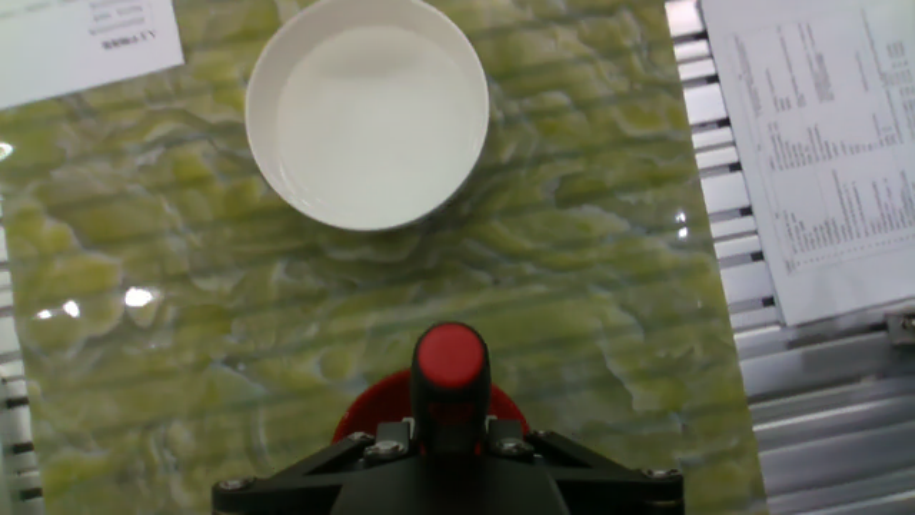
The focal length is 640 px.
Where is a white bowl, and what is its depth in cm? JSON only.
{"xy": [366, 102], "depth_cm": 54.5}
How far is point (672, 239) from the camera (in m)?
0.56
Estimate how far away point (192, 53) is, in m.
0.57
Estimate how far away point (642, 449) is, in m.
0.55
